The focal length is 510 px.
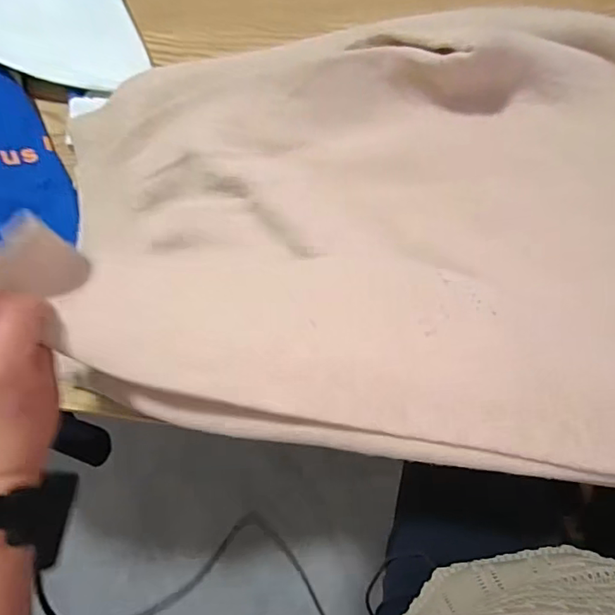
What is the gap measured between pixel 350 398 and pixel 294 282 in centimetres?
10.3

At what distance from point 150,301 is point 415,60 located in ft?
0.85

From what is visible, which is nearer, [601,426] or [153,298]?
[601,426]

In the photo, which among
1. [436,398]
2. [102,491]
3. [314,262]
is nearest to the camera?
[436,398]

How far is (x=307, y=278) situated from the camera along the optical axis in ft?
1.28

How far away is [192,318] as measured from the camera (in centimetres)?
38.4

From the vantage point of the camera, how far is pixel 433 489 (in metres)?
0.57

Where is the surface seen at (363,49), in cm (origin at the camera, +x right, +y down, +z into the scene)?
(4.8, -18.8, 41.8)

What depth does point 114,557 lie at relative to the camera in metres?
1.20

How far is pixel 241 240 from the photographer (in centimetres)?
42.8

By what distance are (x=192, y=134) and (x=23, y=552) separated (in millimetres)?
334

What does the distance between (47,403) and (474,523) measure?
44.4 cm

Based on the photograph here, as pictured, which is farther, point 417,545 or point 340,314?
point 417,545

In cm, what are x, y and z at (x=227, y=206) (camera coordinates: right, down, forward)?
(-5.9, -7.6, 44.9)

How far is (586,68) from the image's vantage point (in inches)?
14.37

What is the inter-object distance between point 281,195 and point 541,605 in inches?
14.02

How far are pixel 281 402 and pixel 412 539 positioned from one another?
333 mm

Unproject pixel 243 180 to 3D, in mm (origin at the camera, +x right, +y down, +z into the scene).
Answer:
(-46, -97, 451)

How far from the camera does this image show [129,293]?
15.92 inches

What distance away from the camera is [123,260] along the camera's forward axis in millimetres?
433

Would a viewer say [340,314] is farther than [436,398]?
Yes

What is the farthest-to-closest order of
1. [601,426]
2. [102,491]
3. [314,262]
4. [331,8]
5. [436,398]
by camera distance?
[102,491]
[331,8]
[314,262]
[436,398]
[601,426]

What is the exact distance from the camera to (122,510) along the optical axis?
1239mm
